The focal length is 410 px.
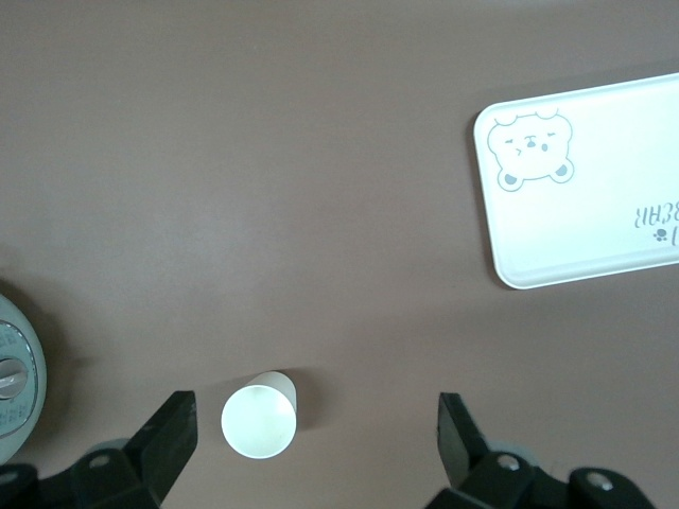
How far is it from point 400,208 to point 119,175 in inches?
13.47

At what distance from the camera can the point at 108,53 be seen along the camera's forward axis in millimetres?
491

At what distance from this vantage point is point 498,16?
0.488m

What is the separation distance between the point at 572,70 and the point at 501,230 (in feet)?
0.691

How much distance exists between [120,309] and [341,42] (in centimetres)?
41.9

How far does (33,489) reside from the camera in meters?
0.099

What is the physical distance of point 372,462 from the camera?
50.3cm

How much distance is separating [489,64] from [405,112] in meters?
0.116

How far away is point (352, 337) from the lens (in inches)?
19.65

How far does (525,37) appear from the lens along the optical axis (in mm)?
488

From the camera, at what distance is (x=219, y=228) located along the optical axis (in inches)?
19.53

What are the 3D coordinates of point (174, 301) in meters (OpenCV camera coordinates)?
(-0.205, 0.052, 0.499)

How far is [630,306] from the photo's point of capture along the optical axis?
0.496m

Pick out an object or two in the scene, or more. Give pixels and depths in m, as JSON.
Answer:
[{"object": "cup", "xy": [258, 421], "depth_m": 0.421}]

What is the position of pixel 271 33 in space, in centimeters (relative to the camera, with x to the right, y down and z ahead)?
(-8.6, -27.1, 49.0)
